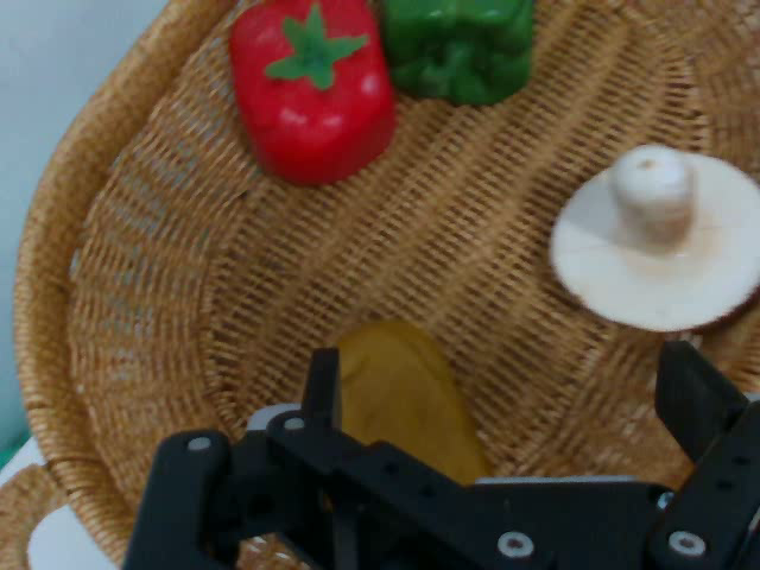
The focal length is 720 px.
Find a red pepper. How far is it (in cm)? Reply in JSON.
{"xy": [312, 87], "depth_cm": 28.2}
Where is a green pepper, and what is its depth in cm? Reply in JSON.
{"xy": [458, 46], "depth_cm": 30.3}
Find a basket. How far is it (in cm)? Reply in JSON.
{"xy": [132, 285], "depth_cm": 31.1}
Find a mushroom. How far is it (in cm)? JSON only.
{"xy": [656, 244], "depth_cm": 25.8}
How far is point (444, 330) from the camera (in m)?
0.311
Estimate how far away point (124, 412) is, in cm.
28.8
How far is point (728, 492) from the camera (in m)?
0.105
